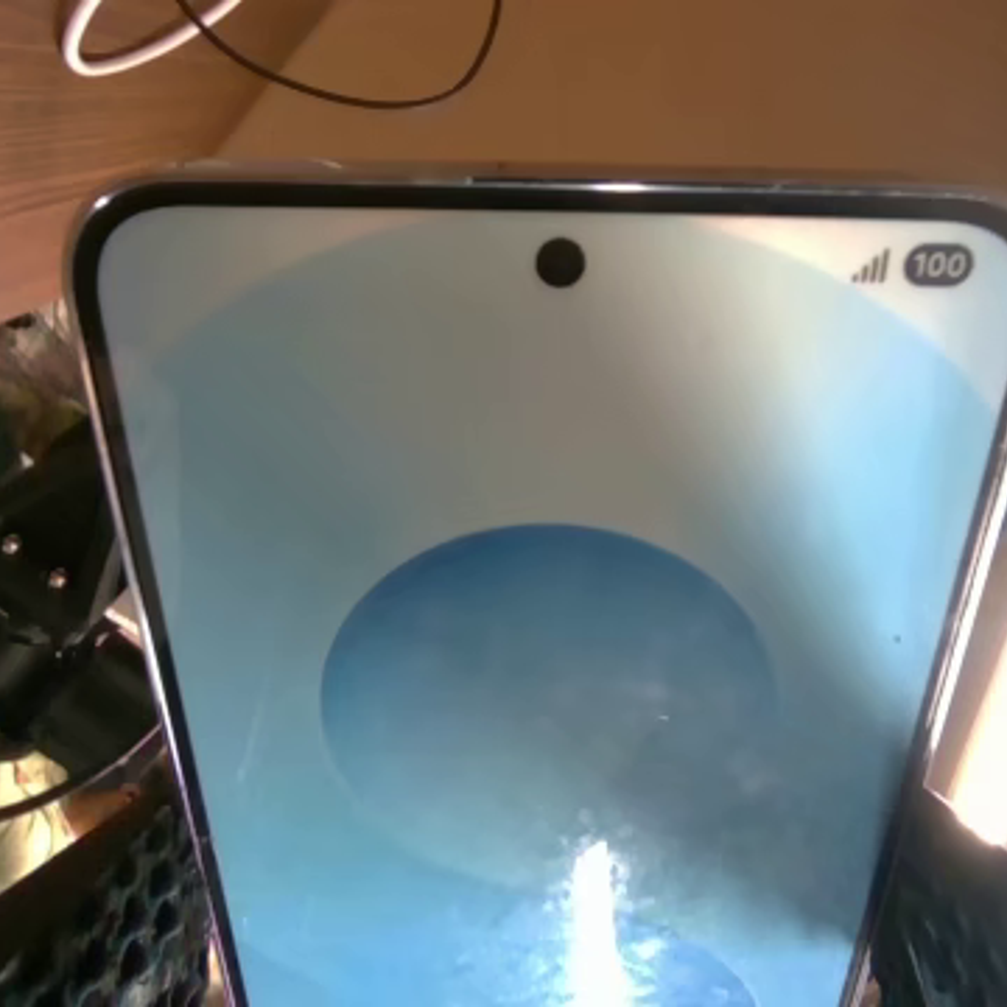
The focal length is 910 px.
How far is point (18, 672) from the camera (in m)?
0.434
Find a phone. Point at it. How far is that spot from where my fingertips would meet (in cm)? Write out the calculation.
Where the fingertips would meet: at (535, 827), depth ≈ 9.5 cm
Phone: at (558, 437), depth ≈ 6.6 cm
Ahead = object depth - fingertip depth = 6.6 - 9.5 = -2.9 cm
Right of the fingertips ≈ 0.2 cm
Down from the fingertips ≈ -3.9 cm
Straight-line distance = √(ahead² + right² + down²) = √((-2.9)² + 0.2² + (-3.9)²) = 4.9 cm
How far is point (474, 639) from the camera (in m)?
0.074
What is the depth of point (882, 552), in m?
0.070
